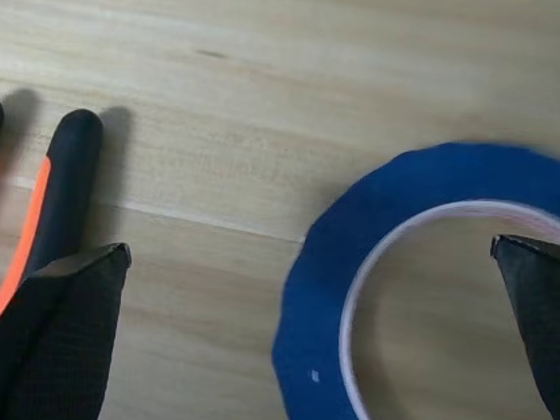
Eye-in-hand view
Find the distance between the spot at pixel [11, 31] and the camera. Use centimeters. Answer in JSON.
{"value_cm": 18.5}
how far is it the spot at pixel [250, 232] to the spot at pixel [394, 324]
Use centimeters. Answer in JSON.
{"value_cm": 5.0}
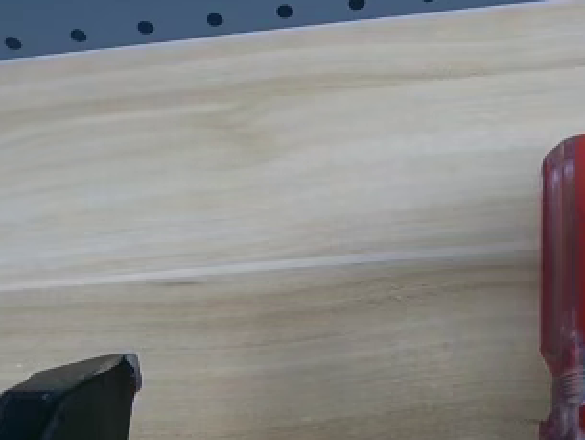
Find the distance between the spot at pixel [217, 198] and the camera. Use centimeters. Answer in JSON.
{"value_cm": 22.3}
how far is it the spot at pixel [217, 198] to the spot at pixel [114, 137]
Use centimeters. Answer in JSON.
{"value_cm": 4.6}
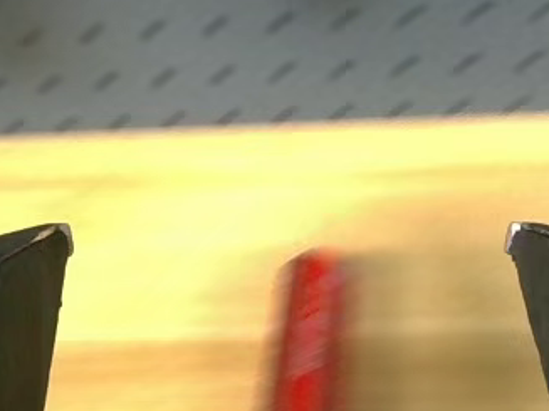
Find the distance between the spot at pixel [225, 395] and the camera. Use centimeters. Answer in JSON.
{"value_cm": 21.4}
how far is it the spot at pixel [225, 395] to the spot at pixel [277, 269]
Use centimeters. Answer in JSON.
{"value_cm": 4.9}
